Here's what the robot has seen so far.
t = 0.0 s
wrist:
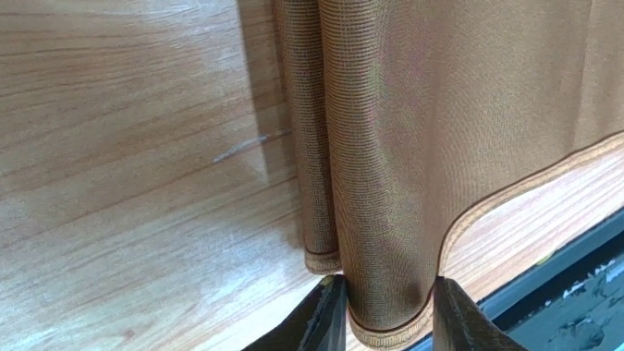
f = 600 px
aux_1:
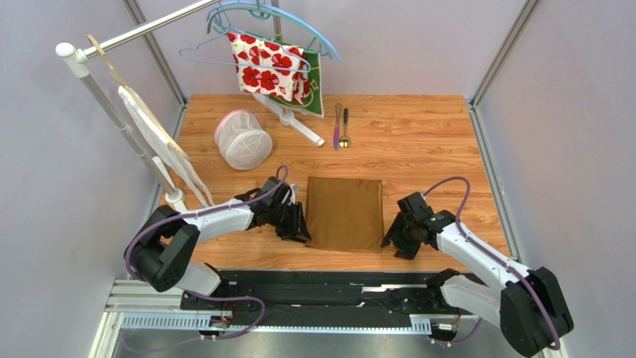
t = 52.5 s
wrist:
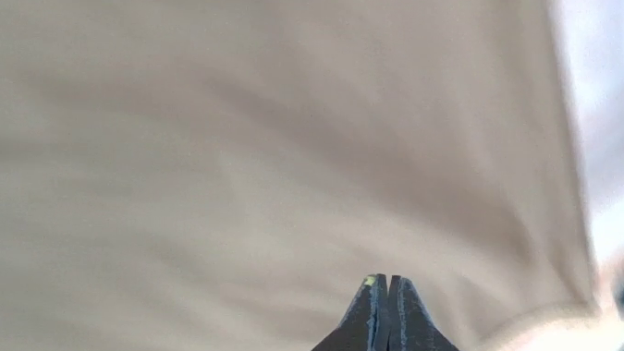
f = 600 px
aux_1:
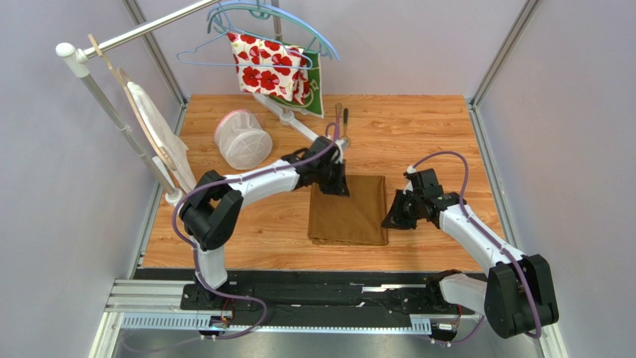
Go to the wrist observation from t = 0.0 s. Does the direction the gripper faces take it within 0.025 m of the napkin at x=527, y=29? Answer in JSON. {"result": false}
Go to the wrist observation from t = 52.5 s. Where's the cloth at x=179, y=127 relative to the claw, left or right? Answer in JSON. {"result": "left"}
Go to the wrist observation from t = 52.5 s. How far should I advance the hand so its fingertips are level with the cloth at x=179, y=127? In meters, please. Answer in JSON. {"result_m": 0.056}
